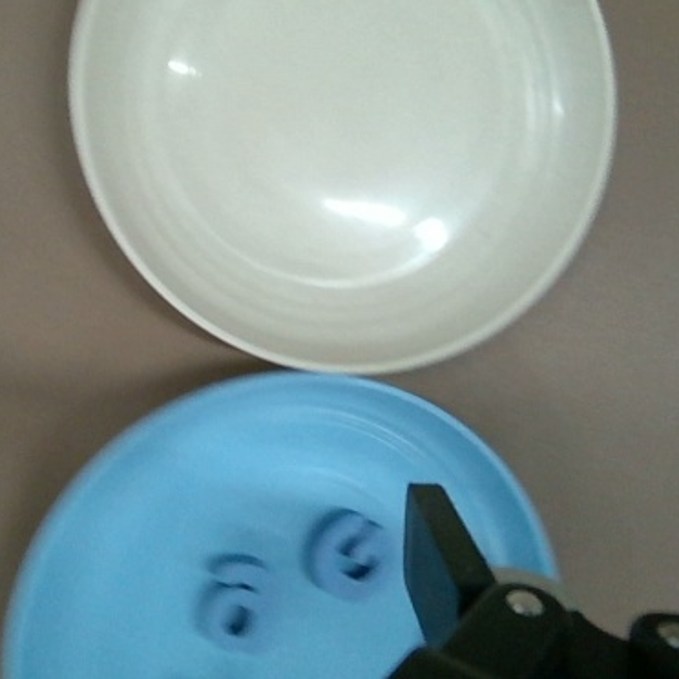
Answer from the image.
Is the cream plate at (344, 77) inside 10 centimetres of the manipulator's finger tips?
no
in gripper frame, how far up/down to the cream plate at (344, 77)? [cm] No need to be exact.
The up/down move of the end effector in its own frame that lines it up with the cream plate at (344, 77) is 12 centimetres up.
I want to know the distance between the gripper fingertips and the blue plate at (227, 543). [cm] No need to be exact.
From the end effector fingertips to the blue plate at (227, 543) it is 10 centimetres.
